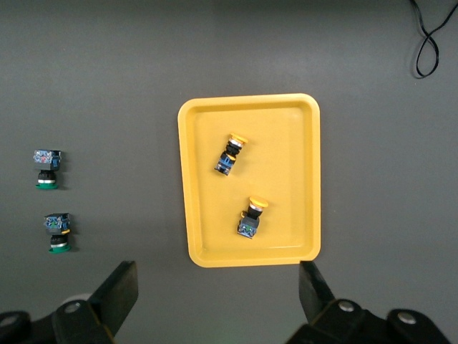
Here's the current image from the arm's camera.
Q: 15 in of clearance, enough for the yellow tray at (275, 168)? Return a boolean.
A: True
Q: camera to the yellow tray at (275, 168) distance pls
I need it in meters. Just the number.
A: 0.558
